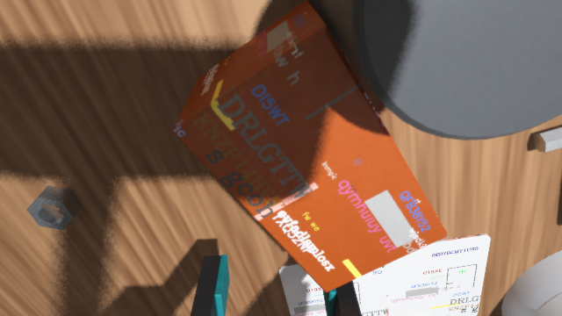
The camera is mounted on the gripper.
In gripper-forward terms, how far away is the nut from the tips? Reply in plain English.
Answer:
14 mm or so.
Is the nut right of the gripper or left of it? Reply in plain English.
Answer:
The answer is left.
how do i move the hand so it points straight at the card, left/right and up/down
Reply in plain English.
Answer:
Translate 57 mm right and 32 mm down.
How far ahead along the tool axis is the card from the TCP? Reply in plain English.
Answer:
About 20 mm, forward only.
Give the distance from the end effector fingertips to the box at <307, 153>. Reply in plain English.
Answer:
I estimate 57 mm.
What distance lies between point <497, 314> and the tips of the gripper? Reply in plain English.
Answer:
122 mm in a straight line.
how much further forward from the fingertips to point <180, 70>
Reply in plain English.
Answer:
About 15 mm.
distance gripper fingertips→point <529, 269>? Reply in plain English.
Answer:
114 mm in a straight line.
